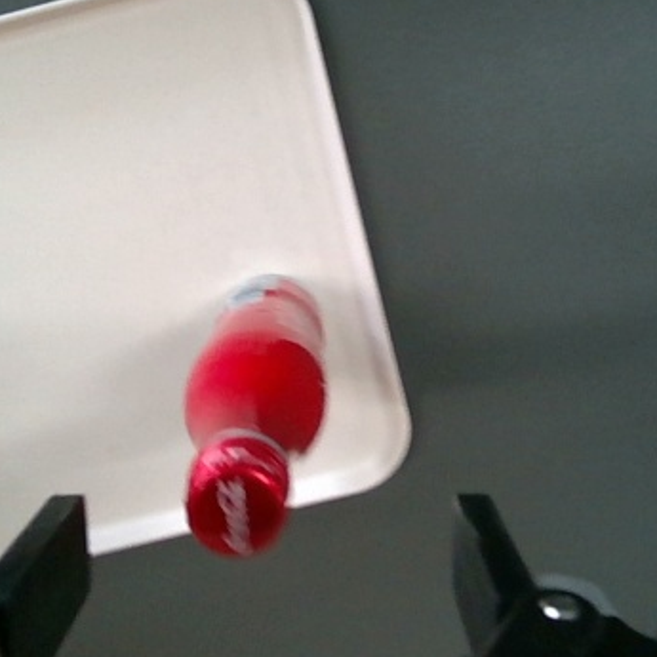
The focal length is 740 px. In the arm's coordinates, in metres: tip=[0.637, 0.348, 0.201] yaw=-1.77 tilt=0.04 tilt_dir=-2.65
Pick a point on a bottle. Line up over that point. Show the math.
Bottle: at (252, 416)
Going straight down, the gripper lands at: (271, 395)
Gap right in the picture ≈ -0.005 m
Gap up in the picture ≈ -0.004 m
Picture right, in the arm's axes = (cos(yaw), sin(yaw)) = (cos(-1.77), sin(-1.77)) = (-0.198, -0.980)
Picture up, in the arm's axes = (-sin(yaw), cos(yaw)) = (0.980, -0.198)
Move = gap right × picture right + gap up × picture up = -0.005 × (-0.198, -0.980) + (-0.004) × (0.980, -0.198) = (-0.003, 0.006) m
Goal = tip + move = (0.637, 0.348) + (-0.003, 0.006) = (0.634, 0.354) m
Distance to move = √((-0.003)² + 0.006²) = 0.007 m
Lined up to begin with (within 0.02 m)? 0.007 < 0.02, so yes
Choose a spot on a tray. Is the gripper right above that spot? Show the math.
Tray: at (33, 244)
Going straight down, the gripper lands at: (271, 395)
Gap right in the picture ≈ -0.118 m
Gap up in the picture ≈ 0.033 m
Picture right, in the arm's axes = (cos(yaw), sin(yaw)) = (cos(-1.77), sin(-1.77)) = (-0.198, -0.980)
Picture up, in the arm's axes = (-sin(yaw), cos(yaw)) = (0.980, -0.198)
Move = gap right × picture right + gap up × picture up = -0.118 × (-0.198, -0.980) + 0.033 × (0.980, -0.198) = (0.056, 0.109) m
Goal = tip + move = (0.637, 0.348) + (0.056, 0.109) = (0.693, 0.457) m
Distance to move = √(0.056² + 0.109²) = 0.123 m
Lined up (within 0.02 m)? 0.123 ≥ 0.02, so no
